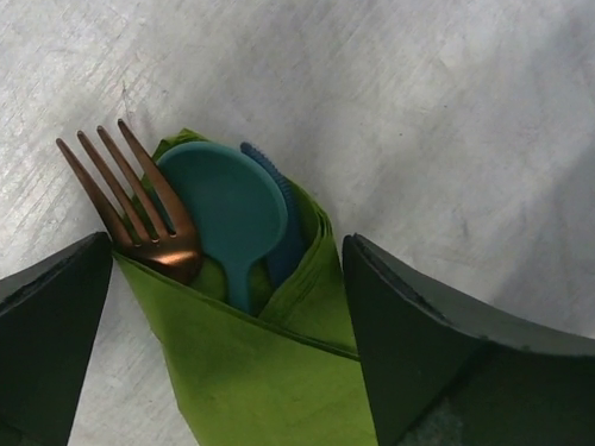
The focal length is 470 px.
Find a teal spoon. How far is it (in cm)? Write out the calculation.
Position in the image: (235, 202)
Edges: (200, 236), (281, 194)
Span in the image = √((281 - 200)² + (236 - 194)²) = 91 px
Real span ≈ 2.9 cm
Depth = focal length × real span / span in the image = 470 × 2.9 / 91 = 15.0 cm
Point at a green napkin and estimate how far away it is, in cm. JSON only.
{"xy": [268, 385], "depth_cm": 15.6}
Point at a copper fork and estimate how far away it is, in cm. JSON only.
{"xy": [170, 252], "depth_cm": 14.6}
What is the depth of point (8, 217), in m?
0.147
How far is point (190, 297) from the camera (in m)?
0.146
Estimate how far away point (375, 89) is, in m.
0.150
